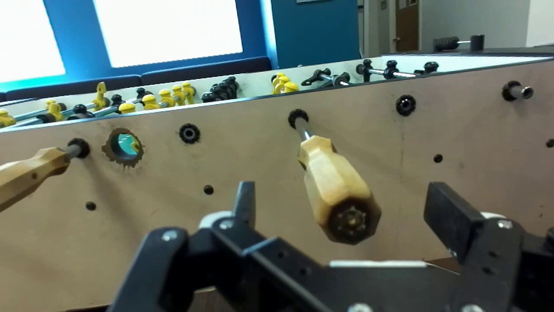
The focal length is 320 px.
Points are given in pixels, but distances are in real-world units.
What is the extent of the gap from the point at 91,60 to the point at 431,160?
320.1cm

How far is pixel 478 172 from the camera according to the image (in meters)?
0.45

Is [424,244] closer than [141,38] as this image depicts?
Yes

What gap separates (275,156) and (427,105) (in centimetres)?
21.6

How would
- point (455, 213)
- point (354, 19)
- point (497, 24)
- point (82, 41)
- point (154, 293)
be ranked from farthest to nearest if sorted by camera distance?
point (82, 41) > point (497, 24) > point (354, 19) > point (455, 213) > point (154, 293)

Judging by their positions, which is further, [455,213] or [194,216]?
[194,216]

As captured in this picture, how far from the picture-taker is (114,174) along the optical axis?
43.2 cm

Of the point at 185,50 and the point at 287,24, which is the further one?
the point at 185,50

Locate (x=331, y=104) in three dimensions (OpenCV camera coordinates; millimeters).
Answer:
(69, -69, 420)

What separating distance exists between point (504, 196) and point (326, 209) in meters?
0.42

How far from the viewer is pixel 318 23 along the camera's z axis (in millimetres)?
1785

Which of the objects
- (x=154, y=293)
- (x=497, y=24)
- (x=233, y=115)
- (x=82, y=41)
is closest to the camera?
(x=154, y=293)

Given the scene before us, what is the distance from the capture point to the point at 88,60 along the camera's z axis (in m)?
2.86

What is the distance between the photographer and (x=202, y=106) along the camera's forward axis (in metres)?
0.41

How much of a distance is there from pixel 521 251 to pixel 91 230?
0.49 m

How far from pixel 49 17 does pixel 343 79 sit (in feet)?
10.21

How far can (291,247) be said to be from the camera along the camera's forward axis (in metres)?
0.10

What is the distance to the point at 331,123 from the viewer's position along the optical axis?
16.80 inches

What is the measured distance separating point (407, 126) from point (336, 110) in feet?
0.33

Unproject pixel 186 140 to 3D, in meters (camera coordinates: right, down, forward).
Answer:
(-0.124, -0.022, 0.424)

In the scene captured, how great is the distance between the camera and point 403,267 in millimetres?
96

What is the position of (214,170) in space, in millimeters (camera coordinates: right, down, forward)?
(-90, 20, 438)

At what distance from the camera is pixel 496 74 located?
0.42 metres
